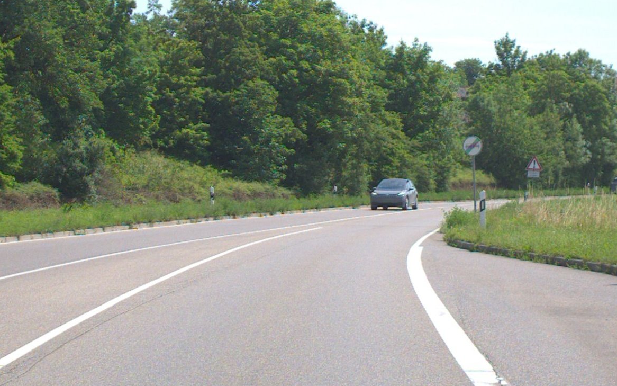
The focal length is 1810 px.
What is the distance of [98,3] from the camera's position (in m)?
69.4

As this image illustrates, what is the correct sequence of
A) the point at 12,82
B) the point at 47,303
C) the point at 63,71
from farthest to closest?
the point at 63,71 > the point at 12,82 > the point at 47,303

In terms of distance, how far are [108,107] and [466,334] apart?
55925mm

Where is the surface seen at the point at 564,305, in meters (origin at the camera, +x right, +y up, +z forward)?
(3.12, -1.36, 22.17)

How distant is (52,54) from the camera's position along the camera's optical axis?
69.1 metres

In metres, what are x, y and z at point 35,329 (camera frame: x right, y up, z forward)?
(-2.73, -1.36, 18.11)

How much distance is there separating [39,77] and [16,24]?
124 inches

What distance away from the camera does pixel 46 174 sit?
6997 cm

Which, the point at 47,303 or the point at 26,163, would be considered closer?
the point at 47,303

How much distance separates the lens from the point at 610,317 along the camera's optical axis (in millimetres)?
20114

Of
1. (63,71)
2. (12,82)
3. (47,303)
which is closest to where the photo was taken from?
(47,303)

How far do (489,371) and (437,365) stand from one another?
0.64 metres

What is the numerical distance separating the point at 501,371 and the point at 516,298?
29.8 ft

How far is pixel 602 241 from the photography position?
33498mm

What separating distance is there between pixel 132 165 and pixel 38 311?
54.0 m

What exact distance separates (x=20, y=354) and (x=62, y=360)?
60 centimetres

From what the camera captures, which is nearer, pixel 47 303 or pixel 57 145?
pixel 47 303

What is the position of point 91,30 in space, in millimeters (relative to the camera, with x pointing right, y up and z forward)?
(-8429, 6277, 70425)

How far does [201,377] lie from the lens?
13.9 metres

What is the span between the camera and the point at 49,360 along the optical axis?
1520 cm

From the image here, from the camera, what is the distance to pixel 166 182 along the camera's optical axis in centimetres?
7778

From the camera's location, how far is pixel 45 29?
65.6m
